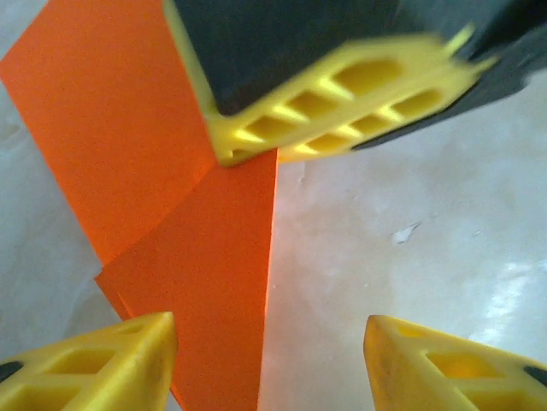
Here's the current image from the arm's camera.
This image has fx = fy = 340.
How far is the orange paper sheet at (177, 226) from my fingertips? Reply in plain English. Straight-line range from the fingertips to the orange paper sheet at (177, 226): 5 cm.
